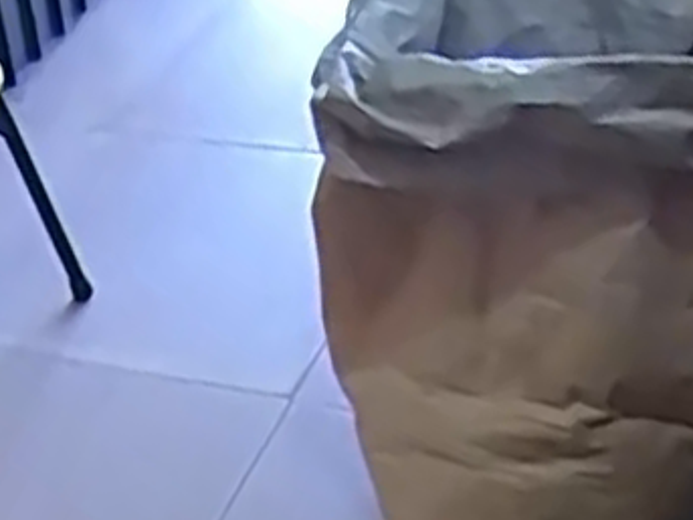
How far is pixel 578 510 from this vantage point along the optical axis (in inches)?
41.41

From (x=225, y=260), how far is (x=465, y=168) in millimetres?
677

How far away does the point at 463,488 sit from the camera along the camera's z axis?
107.5 cm

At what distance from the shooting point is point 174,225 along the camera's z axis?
5.501ft

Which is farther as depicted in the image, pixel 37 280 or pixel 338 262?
pixel 37 280

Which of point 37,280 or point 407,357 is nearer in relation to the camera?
point 407,357

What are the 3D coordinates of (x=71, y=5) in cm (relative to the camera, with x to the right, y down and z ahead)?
(-42.1, -39.1, 209.6)

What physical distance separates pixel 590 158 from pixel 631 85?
68mm

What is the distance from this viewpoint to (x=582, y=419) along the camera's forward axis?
101.9cm

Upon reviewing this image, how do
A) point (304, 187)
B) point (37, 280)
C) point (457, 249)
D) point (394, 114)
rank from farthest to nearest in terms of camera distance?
point (304, 187)
point (37, 280)
point (457, 249)
point (394, 114)

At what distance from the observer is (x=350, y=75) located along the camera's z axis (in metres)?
0.987

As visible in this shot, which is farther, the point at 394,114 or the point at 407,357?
the point at 407,357

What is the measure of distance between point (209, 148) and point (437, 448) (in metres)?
0.822

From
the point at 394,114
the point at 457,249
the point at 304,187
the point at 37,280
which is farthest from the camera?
the point at 304,187

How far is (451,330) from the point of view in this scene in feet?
3.519

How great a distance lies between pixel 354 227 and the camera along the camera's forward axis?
3.751 feet

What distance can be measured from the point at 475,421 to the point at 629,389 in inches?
5.01

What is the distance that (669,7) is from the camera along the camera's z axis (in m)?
1.032

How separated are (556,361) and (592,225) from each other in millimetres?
105

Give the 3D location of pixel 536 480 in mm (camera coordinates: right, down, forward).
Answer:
(147, 171, 1052)

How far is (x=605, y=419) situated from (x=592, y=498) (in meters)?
0.072

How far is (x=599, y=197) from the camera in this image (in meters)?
0.973

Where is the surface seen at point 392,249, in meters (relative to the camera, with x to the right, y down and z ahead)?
(0.038, -0.008, 1.122)
